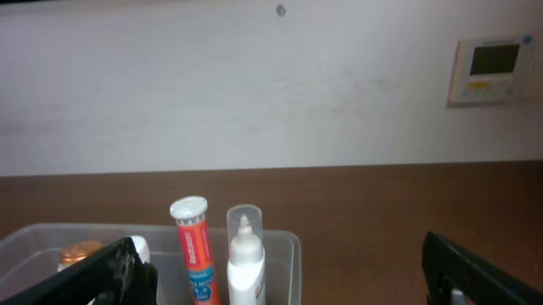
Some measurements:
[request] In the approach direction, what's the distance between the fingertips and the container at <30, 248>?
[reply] Approximately 164 mm.
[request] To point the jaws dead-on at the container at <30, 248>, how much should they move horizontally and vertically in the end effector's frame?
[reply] 273 mm to the left, 160 mm down.
